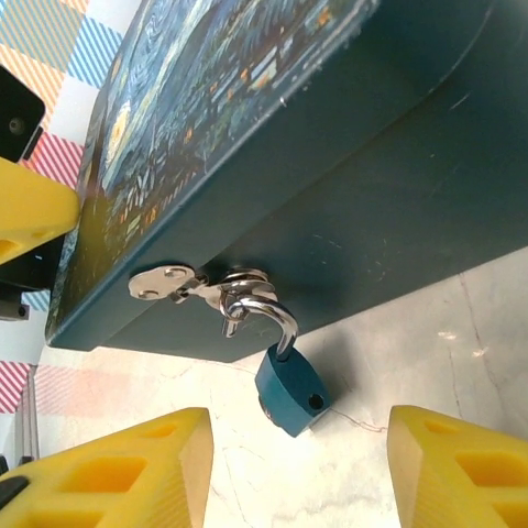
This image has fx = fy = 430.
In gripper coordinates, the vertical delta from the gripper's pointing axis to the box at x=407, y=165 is 5.5 cm up.
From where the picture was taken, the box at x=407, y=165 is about 7.4 cm away.
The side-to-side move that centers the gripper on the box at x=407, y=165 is 1.8 cm to the right.
